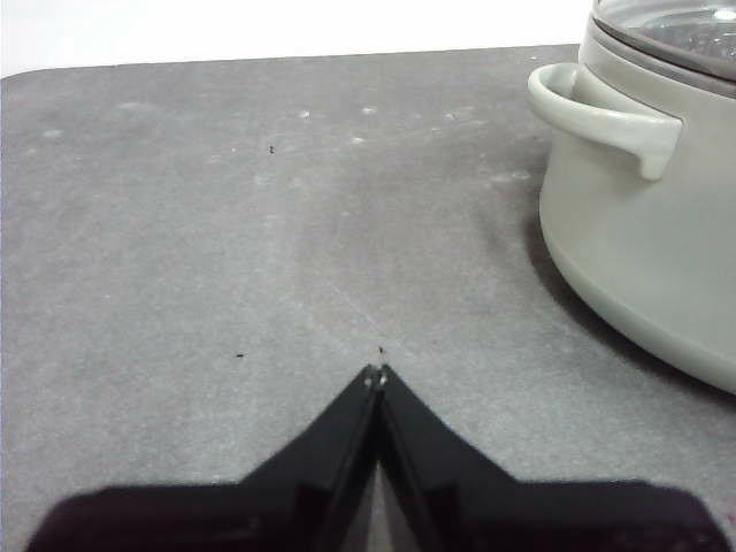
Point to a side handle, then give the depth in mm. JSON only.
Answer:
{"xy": [605, 116], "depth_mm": 190}

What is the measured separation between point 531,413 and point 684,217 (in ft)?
0.333

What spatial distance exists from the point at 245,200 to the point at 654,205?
0.887 ft

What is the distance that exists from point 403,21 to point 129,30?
338 millimetres

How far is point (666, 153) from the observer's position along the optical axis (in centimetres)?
19.3

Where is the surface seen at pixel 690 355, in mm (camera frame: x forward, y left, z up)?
(217, -130, -33)

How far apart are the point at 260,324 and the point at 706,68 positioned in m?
0.223

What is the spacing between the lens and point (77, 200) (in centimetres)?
38.2

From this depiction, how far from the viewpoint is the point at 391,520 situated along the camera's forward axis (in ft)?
0.384

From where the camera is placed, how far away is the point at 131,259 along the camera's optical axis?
324mm

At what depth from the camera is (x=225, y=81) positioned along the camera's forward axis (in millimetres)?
595

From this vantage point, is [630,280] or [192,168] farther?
[192,168]

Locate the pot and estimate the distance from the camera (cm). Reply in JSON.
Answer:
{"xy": [643, 240], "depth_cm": 21.6}

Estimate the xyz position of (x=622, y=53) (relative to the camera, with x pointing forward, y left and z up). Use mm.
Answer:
(211, -99, 90)

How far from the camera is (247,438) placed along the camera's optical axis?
0.224m

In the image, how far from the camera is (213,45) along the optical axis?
66.0 centimetres

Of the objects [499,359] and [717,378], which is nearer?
[717,378]

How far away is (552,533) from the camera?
0.168 ft

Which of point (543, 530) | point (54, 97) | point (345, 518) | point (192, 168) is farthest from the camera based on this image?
point (54, 97)
